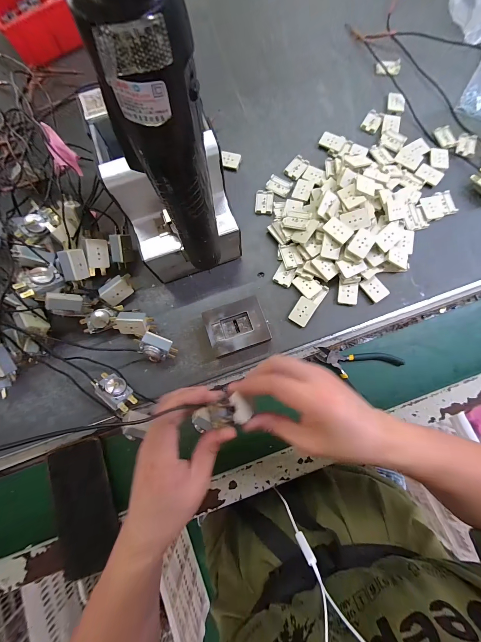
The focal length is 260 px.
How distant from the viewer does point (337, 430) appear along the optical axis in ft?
0.68

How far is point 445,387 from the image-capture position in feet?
1.23

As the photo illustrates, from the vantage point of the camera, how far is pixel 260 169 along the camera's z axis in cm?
42.7

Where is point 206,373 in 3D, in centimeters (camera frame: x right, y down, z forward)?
(-4.8, 7.4, 35.8)

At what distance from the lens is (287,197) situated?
0.41 metres

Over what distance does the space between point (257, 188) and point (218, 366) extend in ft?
0.97

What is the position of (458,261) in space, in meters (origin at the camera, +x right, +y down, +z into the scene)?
(0.330, -0.090, 0.387)

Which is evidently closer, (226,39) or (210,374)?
(210,374)

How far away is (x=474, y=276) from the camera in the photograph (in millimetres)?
380

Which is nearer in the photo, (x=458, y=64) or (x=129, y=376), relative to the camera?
(x=129, y=376)

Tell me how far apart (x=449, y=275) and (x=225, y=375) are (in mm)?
363

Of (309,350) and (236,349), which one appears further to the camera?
(309,350)

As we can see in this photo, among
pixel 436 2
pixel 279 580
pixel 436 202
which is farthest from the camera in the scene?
pixel 436 2

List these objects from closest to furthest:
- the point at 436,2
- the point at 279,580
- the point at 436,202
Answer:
the point at 279,580
the point at 436,202
the point at 436,2

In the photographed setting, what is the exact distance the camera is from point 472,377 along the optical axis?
37.5cm

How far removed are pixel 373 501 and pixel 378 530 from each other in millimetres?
41

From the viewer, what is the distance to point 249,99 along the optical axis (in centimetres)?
44.9

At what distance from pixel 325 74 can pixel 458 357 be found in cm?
52.5

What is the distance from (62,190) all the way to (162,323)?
21.8 centimetres

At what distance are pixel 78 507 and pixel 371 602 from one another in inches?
14.37

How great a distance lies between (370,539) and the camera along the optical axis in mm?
301

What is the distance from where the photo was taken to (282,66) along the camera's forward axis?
0.46m

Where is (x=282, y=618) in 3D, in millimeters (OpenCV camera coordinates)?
(39, 277, 237)
